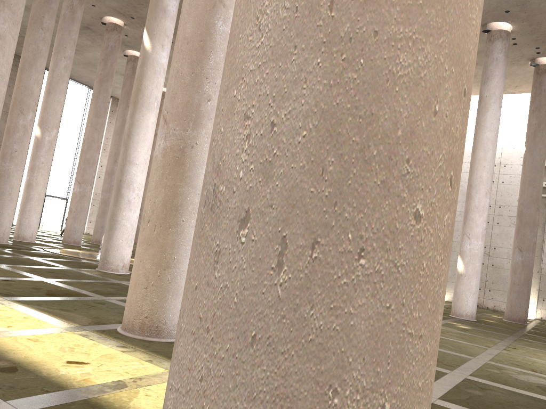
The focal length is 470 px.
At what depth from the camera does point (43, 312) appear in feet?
21.0

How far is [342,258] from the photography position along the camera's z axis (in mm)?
1130

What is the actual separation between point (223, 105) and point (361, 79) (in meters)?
0.42

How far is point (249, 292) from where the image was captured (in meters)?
1.17

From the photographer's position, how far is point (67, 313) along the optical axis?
6.54 metres

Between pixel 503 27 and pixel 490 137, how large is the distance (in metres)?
4.21

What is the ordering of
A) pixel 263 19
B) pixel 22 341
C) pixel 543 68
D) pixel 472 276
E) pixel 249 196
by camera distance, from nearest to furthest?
1. pixel 249 196
2. pixel 263 19
3. pixel 22 341
4. pixel 472 276
5. pixel 543 68

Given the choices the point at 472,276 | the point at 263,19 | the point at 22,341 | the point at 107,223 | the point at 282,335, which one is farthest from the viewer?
the point at 472,276

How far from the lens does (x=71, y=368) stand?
4260mm

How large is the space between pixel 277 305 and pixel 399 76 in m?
0.64

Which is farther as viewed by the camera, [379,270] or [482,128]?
[482,128]

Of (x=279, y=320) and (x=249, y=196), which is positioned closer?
(x=279, y=320)

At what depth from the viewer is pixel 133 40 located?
24.0 metres

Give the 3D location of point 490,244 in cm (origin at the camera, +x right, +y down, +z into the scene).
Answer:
(1091, 202, 2374)

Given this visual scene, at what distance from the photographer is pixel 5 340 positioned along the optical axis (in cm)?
480

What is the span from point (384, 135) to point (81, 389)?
361 cm

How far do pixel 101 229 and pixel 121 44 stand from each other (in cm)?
977

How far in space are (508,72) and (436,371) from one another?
1795cm

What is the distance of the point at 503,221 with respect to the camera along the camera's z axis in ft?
77.4

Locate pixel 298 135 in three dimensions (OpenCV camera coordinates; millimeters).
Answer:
(63, -173, 1177)

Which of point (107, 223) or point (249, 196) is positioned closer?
point (249, 196)

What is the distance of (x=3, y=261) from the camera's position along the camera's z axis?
11186 millimetres

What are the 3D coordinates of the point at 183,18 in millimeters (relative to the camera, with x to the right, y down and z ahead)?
(-1200, -2488, 6313)
